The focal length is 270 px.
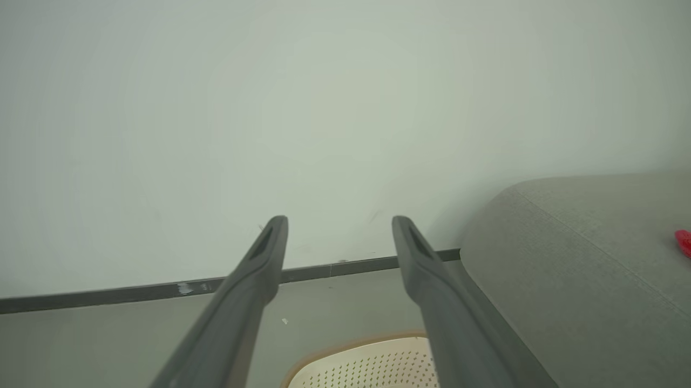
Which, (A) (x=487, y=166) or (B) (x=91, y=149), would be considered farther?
(A) (x=487, y=166)

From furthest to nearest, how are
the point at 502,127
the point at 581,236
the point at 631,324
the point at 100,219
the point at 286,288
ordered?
the point at 286,288 > the point at 502,127 > the point at 100,219 > the point at 581,236 > the point at 631,324

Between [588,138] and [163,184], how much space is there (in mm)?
982

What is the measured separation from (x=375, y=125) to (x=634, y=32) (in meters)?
0.594

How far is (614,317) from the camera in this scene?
1.119 ft

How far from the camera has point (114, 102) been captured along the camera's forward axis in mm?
392

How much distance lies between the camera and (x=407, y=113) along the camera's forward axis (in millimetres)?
514

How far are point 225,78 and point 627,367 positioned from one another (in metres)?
0.702

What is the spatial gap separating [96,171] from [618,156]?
48.70 inches

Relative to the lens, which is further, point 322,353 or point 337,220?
point 337,220

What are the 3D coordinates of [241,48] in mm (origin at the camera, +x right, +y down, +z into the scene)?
(-162, -215, 396)

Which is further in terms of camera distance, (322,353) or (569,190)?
(569,190)

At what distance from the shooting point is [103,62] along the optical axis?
36.3 centimetres

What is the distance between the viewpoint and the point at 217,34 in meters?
0.380

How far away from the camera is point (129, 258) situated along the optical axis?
54.2 cm

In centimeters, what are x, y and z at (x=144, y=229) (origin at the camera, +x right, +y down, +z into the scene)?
(-40.6, 8.4, 51.7)

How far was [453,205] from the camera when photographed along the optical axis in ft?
2.222

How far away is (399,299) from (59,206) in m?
0.730

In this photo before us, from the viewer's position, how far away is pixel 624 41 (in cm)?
52.1

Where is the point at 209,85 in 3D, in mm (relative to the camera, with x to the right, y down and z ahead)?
(-218, -163, 412)

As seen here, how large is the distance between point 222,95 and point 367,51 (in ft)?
0.822

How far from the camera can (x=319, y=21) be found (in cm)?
40.1

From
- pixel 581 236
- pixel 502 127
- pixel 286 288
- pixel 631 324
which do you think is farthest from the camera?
pixel 286 288
